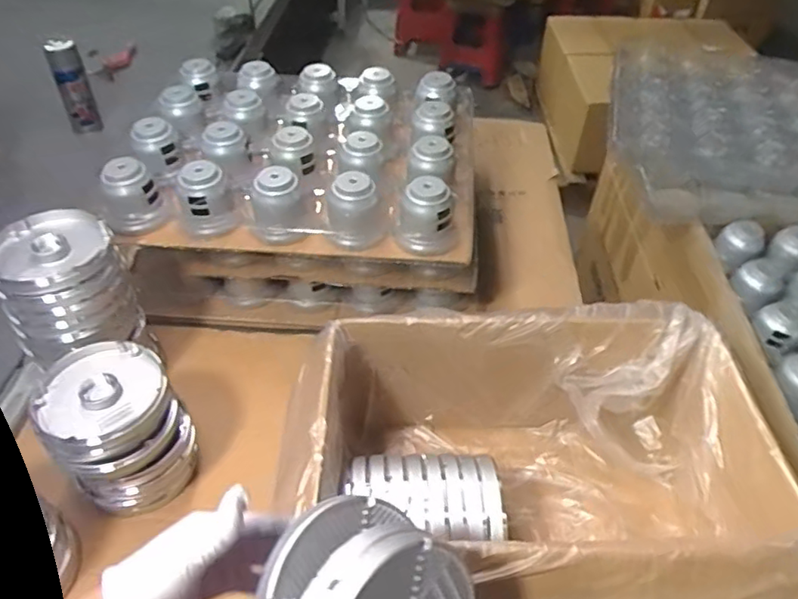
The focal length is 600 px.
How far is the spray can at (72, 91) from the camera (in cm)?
125.4
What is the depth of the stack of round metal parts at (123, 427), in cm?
71.6
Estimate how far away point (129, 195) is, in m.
0.792
